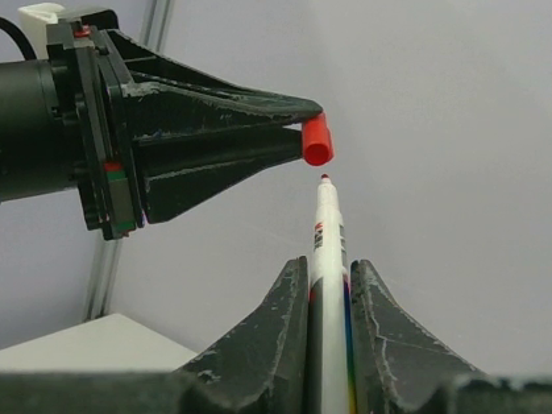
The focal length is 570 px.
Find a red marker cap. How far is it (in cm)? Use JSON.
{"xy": [314, 129], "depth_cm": 24.2}
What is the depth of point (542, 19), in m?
0.73
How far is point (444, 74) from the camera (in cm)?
77.9
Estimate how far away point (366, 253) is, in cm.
84.3
